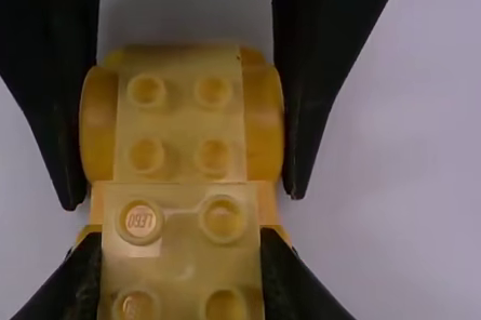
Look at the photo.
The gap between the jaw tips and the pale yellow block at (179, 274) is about 1.2 centimeters.
